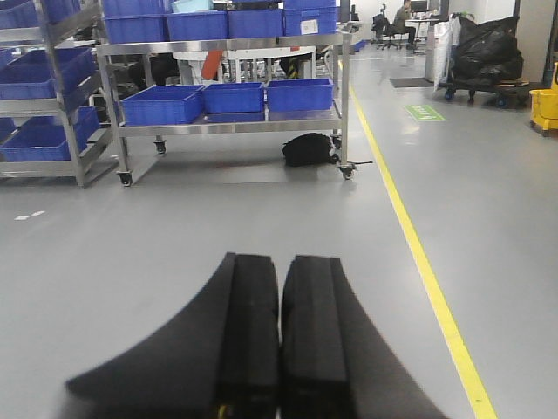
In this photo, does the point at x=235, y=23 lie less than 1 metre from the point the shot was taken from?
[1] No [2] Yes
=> [1]
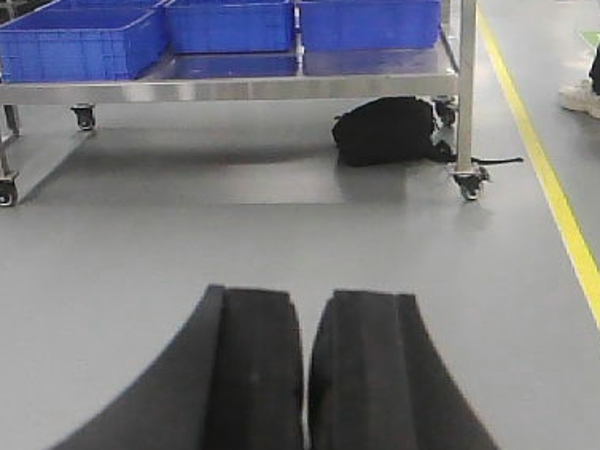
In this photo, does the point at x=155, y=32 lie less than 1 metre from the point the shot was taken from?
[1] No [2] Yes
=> [1]
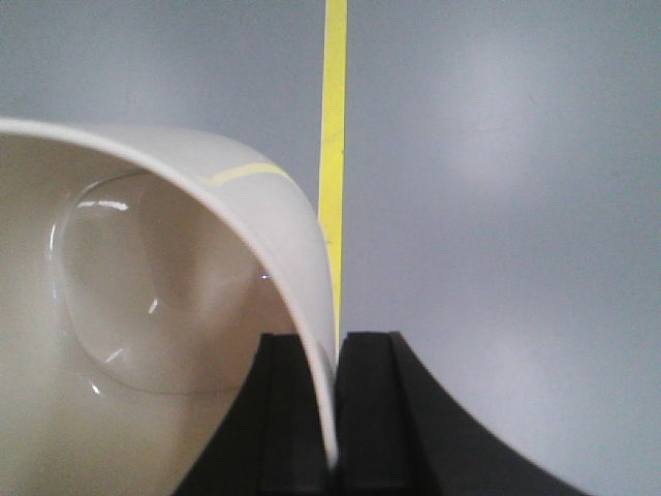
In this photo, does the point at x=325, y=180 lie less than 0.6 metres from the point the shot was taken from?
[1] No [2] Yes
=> [1]
